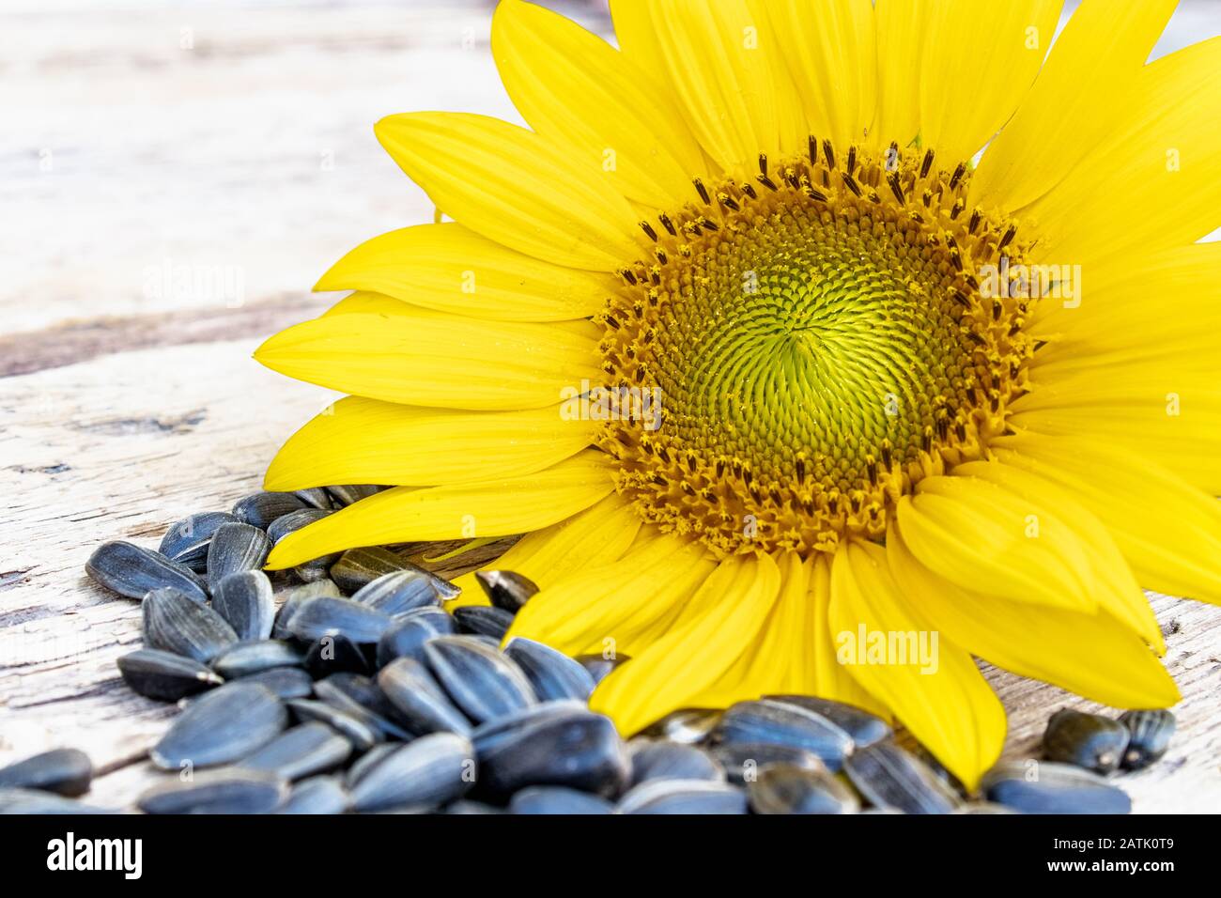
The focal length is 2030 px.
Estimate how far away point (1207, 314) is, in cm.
15.7
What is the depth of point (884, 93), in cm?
17.5
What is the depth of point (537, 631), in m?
0.161
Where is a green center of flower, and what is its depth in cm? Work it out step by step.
Position in the image: (810, 350)
Edges: (630, 494), (981, 215)
Size in the image = √((981 − 630)² + (494 − 215)²) = 448 px
Actual size ≈ 3.8 cm
Depth = focal length × actual size / size in the image = 2030 × 3.8 / 448 = 17.2 cm
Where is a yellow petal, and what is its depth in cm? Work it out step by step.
Position in the image: (435, 360)
Edges: (259, 349), (601, 372)
Size in the image = √((601 − 259)² + (372 − 349)²) = 343 px
Actual size ≈ 3.0 cm
Depth = focal length × actual size / size in the image = 2030 × 3.0 / 343 = 17.8 cm
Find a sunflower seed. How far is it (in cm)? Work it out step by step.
Position in the image: (556, 756)
Edges: (479, 764), (625, 750)
Size in the image = √((625 − 479)² + (764 − 750)²) = 147 px
Actual size ≈ 1.1 cm
Depth = focal length × actual size / size in the image = 2030 × 1.1 / 147 = 15.2 cm
